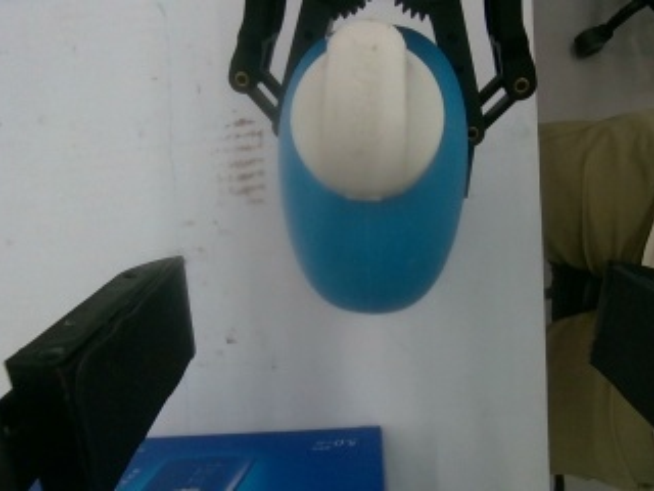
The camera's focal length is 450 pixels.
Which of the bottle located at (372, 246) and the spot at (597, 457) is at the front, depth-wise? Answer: bottle located at (372, 246)
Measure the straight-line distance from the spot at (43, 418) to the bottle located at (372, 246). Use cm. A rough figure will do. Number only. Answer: 8
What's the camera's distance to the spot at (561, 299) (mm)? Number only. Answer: 536
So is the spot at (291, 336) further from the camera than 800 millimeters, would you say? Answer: No.
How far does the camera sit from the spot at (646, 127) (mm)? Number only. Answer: 419
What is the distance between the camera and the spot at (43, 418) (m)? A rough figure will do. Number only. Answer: 0.06
